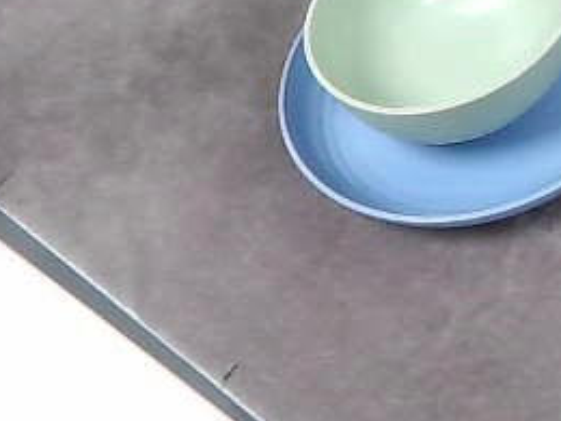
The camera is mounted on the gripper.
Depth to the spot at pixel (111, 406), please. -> 47.9cm.
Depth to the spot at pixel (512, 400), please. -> 39.6cm.
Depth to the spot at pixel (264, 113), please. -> 55.1cm.
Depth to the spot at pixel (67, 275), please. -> 54.5cm.
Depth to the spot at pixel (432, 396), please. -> 41.2cm.
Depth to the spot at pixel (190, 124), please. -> 56.8cm.
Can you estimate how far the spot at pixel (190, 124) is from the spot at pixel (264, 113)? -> 4.5cm.
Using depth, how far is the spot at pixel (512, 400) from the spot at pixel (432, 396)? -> 3.5cm.
